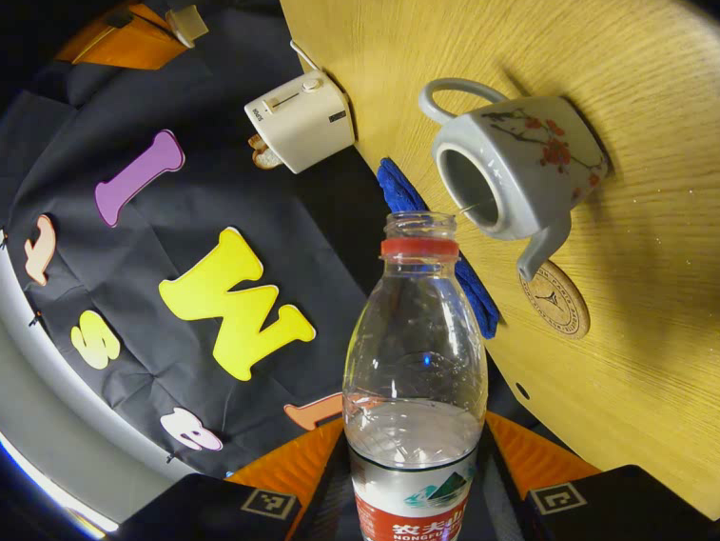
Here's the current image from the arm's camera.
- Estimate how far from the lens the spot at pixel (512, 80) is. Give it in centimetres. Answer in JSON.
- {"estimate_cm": 13.2}
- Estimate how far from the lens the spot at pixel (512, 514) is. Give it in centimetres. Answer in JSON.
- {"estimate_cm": 5.1}
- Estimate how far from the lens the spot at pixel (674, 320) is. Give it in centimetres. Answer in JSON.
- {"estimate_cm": 10.0}
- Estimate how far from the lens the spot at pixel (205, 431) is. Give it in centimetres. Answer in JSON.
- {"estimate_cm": 77.4}
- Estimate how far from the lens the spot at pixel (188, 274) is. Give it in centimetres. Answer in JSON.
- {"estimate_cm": 65.7}
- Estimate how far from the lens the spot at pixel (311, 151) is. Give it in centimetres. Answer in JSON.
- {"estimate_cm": 50.3}
